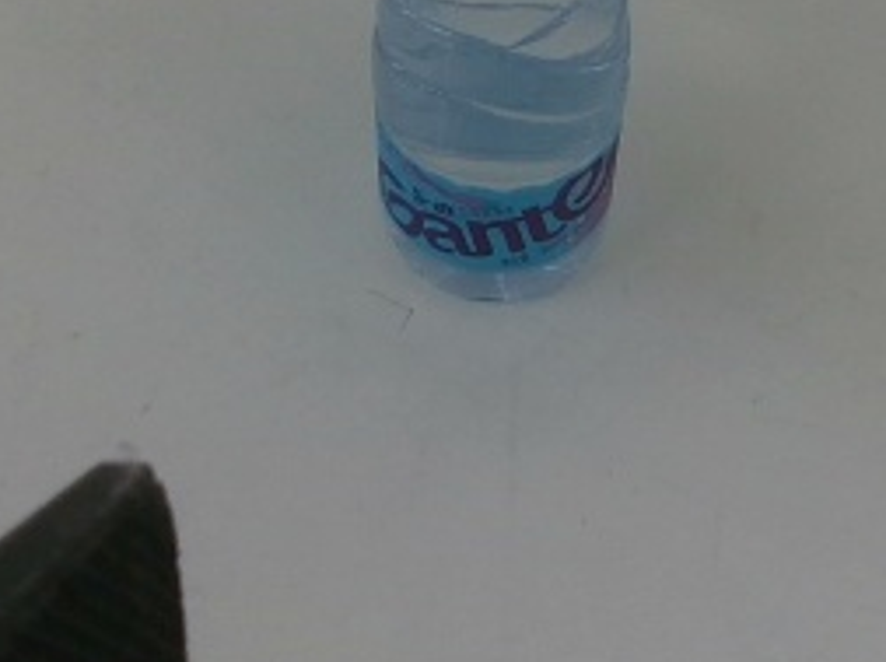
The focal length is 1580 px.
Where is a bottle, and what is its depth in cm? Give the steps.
Location: (502, 26)
Edges: (379, 17), (625, 17)
Apparent size = 625 − 379 = 246 px
Real size ≈ 5.9 cm
Depth = focal length × real size ÷ apparent size = 1580 × 5.9 ÷ 246 = 37.9 cm
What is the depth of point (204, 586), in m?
0.386
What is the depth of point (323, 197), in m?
0.461
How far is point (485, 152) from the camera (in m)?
0.391
